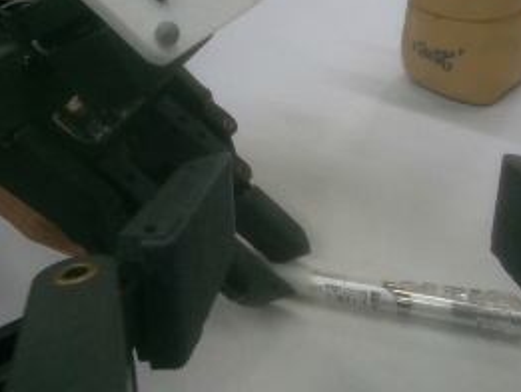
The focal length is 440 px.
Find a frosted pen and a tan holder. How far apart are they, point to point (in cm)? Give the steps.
Frosted pen: at (486, 309), depth ≈ 16.4 cm
Tan holder: at (470, 27), depth ≈ 24.1 cm
Difference in the image plane ≈ 13.0 cm
Depth difference = 24.1 − 16.4 = 7.7 cm
Distance = √(difference in the image plane² + depth difference²) = √(13.0² + 7.7²) = 15.1 cm
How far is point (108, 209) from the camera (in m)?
0.141
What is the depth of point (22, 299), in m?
0.215
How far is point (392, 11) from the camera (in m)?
0.407
